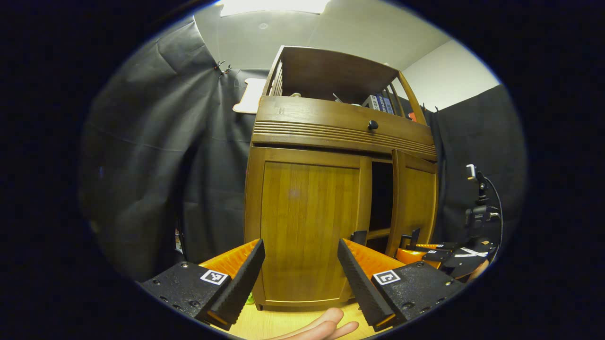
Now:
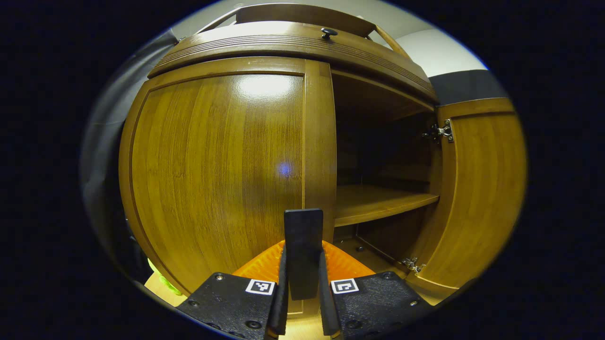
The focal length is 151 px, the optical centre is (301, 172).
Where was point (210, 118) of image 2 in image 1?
[318, 193]
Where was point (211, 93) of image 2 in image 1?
[316, 177]
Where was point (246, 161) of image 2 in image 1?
[335, 215]
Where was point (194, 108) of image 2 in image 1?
[308, 186]
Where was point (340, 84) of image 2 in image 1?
[375, 163]
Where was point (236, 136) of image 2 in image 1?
[331, 203]
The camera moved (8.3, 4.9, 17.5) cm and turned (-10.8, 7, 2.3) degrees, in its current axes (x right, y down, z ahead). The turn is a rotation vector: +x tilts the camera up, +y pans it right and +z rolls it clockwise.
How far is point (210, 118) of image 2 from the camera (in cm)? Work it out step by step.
Same point in image 1: (318, 193)
Lens distortion: too large to triangulate
Depth by eye ≈ 11.6 cm
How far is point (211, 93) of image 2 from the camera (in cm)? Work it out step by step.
Same point in image 1: (316, 177)
Lens distortion: too large to triangulate
Depth by eye ≈ 11.2 cm
